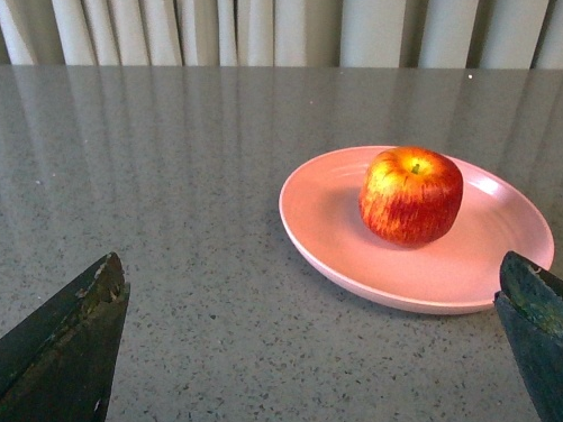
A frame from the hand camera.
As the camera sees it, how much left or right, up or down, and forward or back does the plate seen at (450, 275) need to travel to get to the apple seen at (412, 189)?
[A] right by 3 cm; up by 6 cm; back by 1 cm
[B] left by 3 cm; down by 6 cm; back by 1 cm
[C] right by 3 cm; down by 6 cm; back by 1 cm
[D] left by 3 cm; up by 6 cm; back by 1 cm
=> [D]
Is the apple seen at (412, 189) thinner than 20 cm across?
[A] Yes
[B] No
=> [A]
